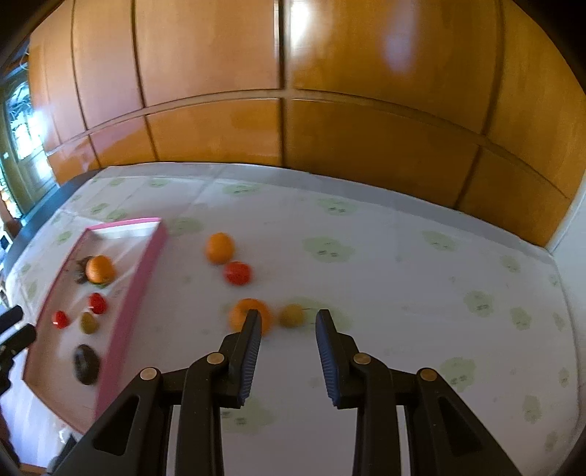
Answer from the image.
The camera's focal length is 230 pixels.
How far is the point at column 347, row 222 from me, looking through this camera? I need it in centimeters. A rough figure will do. Estimated at 33 cm.
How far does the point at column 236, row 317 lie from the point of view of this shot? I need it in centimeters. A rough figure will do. 20 cm or so.
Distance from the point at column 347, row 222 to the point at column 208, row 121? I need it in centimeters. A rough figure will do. Estimated: 37 cm.
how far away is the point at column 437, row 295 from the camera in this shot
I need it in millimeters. Maybe 242 mm.
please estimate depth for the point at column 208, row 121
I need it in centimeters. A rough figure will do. That's 41 cm.
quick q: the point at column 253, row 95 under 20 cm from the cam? No
